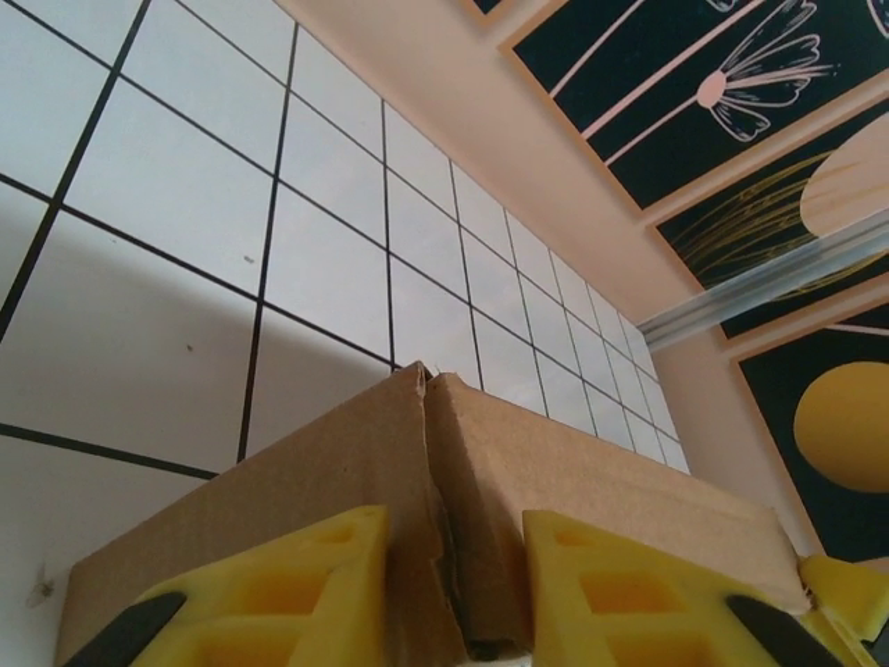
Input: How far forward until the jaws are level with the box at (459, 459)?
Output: 0.8 centimeters
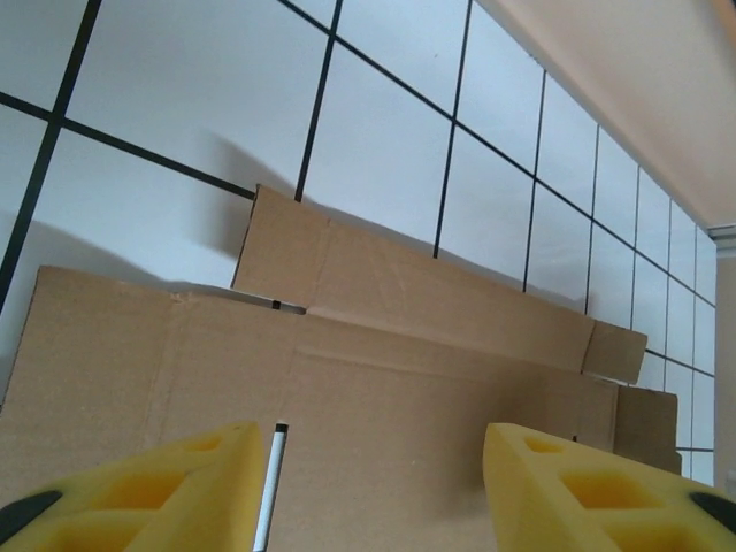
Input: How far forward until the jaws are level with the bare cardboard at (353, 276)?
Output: 14.5 centimeters
